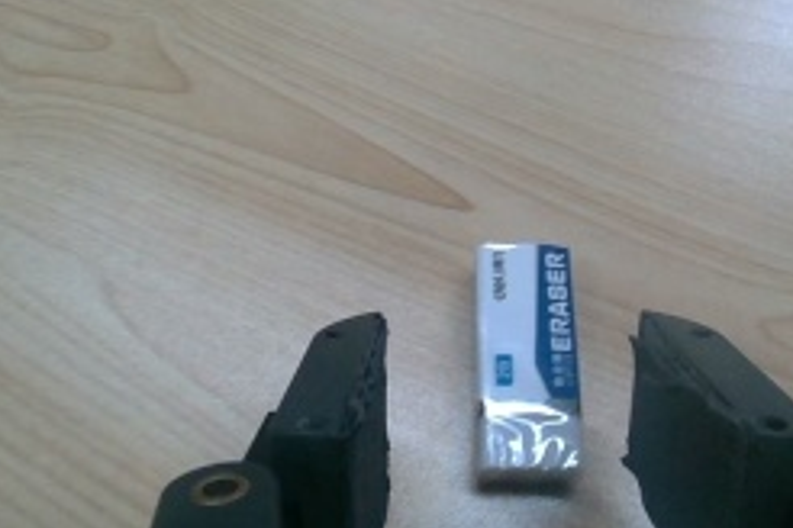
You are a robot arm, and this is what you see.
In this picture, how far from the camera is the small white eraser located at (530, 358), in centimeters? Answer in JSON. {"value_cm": 12}
